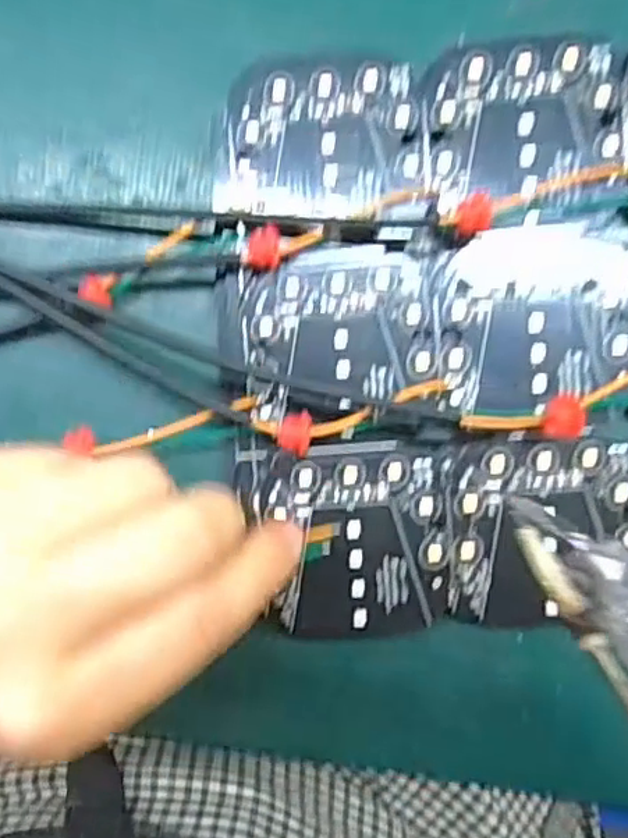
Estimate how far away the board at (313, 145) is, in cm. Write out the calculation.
Endpoints: (221, 127), (413, 127)
Actual size ≈ 5.4 cm
Size in pixels = 413 − 221 = 192 px
Focal length ≈ 790 px
Depth = focal length × actual size ÷ size in pixels = 790 × 5.4 ÷ 192 = 22.2 cm
